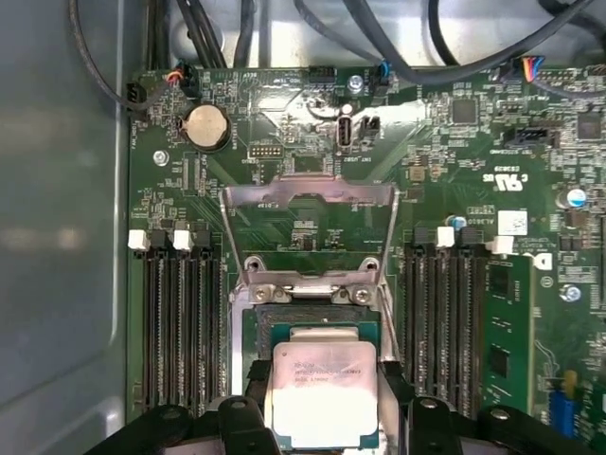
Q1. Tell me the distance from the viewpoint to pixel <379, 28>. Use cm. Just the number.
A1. 14.0

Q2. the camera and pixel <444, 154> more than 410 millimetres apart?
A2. No

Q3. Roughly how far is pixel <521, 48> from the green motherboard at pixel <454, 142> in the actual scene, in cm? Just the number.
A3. 4.9

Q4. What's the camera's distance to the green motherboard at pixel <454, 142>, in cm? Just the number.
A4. 17.8

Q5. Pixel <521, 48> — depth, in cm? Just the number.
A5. 16.7

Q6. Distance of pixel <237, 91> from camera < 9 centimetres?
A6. No

